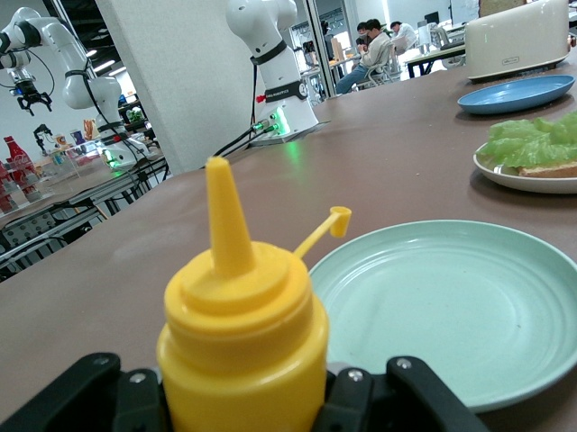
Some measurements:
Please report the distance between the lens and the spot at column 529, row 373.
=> 19.0 cm
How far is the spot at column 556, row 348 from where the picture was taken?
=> 19.8 cm
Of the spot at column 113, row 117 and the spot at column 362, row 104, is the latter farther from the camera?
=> no
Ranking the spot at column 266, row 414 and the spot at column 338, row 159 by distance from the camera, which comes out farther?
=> the spot at column 338, row 159
